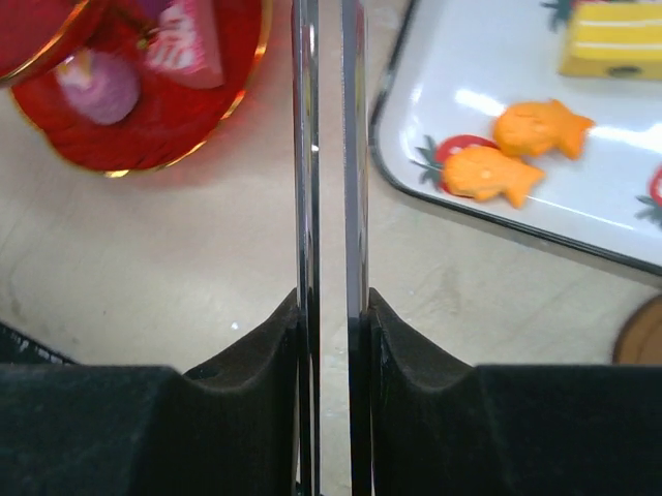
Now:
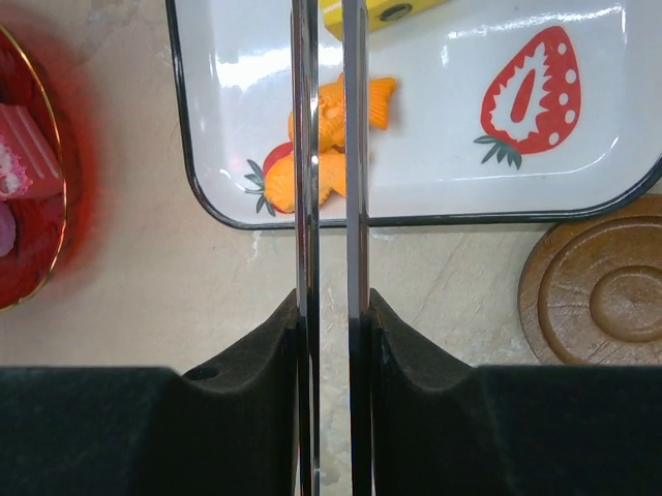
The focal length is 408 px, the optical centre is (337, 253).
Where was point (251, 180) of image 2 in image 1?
[422, 153]
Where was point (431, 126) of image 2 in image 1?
[606, 172]
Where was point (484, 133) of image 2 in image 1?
[648, 195]
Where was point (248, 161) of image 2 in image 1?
[426, 137]
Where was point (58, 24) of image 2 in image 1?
out of view
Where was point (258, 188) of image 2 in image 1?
[426, 163]
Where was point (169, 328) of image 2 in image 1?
[265, 255]
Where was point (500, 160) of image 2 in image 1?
[652, 222]
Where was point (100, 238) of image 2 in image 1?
[230, 146]
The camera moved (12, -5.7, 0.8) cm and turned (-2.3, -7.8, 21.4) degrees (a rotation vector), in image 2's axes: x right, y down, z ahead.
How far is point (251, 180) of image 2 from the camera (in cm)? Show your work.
In image 1: (422, 153)
Lens distortion: small
Corrected for the turn = (422, 153) rotated by (2.3, 7.8, -21.4) degrees = (434, 96)
Disparity in x = 434 - 251 = 183 px
Pixels from centre = 434 - 337 = 97 px
Depth = (focal length · move right - pixels from centre · move ahead) / disparity = (408 · 12 - 97 · 0.8) / 183 = (4896 - 77.6) / 183 = 4818.4 / 183 = 26.3 cm
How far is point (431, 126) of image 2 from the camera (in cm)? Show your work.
In image 1: (606, 172)
Lens distortion: small
Corrected for the turn = (606, 172) rotated by (2.3, 7.8, -21.4) degrees = (638, 31)
Disparity in x = 638 - 431 = 207 px
Pixels from centre = 638 - 337 = 301 px
Depth = (focal length · move right - pixels from centre · move ahead) / disparity = (408 · 12 - 301 · 0.8) / 207 = (4896 - 240.8) / 207 = 4655.2 / 207 = 22.5 cm
